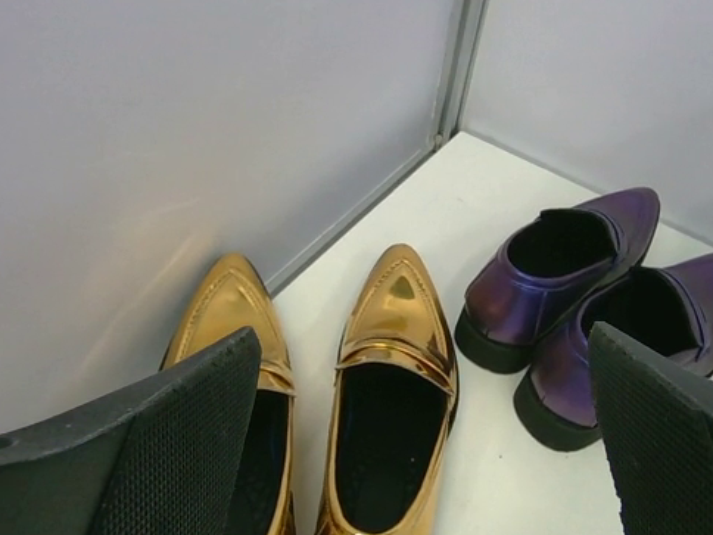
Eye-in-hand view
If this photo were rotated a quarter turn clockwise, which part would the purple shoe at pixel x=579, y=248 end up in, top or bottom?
Bottom.
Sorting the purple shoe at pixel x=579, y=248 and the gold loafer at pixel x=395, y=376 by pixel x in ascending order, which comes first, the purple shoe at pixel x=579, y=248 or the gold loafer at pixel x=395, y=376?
The gold loafer.
